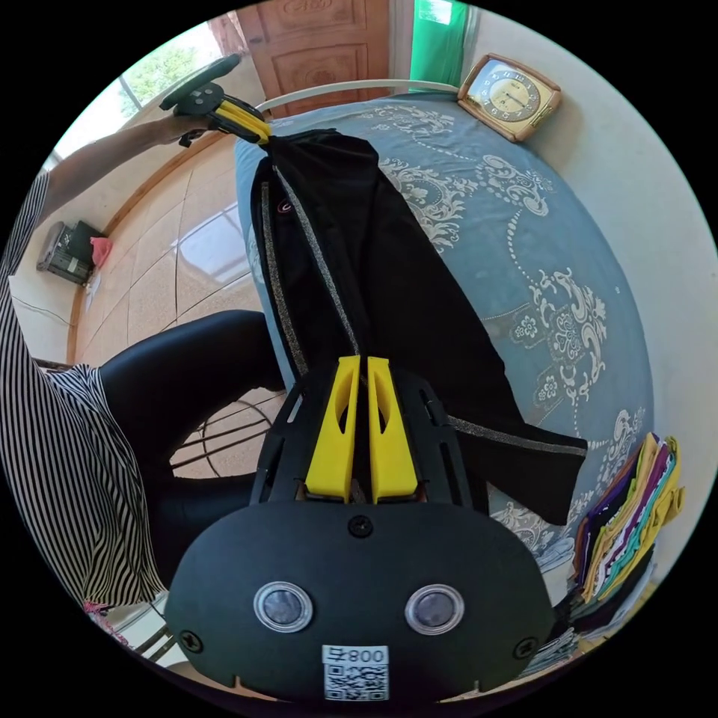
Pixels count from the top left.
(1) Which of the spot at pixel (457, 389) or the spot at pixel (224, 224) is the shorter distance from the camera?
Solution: the spot at pixel (457, 389)
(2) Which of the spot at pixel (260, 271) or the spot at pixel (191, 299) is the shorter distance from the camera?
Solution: the spot at pixel (260, 271)
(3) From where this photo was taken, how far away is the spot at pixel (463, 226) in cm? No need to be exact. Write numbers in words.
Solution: twenty-nine centimetres
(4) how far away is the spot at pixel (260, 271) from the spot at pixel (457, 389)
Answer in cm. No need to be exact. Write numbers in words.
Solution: thirty-three centimetres
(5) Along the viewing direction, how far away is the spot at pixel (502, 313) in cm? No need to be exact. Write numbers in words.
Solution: twenty-seven centimetres
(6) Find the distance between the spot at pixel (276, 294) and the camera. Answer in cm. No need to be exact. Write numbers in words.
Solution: twenty-six centimetres
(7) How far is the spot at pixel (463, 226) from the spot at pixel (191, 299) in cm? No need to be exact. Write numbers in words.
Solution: one hundred eighteen centimetres
